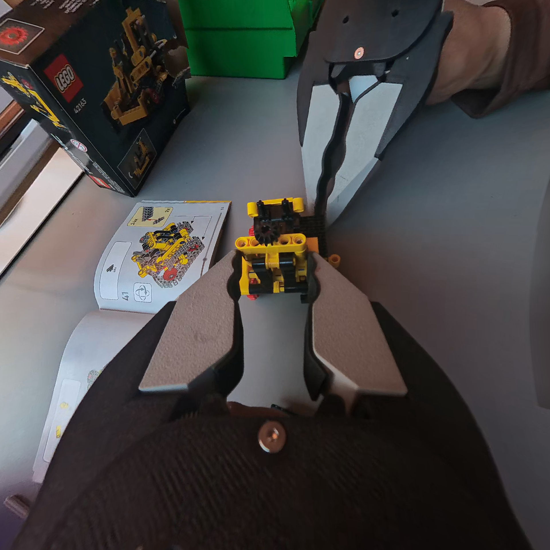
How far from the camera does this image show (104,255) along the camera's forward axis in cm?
20.4

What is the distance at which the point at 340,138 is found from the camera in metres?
0.184

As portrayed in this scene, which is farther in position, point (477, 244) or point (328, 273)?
point (477, 244)

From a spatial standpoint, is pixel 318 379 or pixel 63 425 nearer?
pixel 318 379

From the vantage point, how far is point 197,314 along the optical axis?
0.086 m

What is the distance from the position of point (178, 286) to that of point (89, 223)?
0.478 feet

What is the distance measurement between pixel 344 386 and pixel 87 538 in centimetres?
5.8

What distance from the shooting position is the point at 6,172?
0.579ft

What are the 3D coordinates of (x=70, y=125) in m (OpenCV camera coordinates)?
(-0.152, -0.111, 0.171)

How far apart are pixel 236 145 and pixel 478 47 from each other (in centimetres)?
21.5

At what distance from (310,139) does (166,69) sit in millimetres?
181

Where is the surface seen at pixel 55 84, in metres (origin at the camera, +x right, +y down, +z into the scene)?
(-0.144, -0.125, 0.151)

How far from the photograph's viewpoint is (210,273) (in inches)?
4.30

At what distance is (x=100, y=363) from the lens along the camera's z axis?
0.559ft

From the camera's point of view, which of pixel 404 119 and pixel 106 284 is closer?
pixel 404 119

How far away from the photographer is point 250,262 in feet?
0.469

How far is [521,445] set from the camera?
135 millimetres
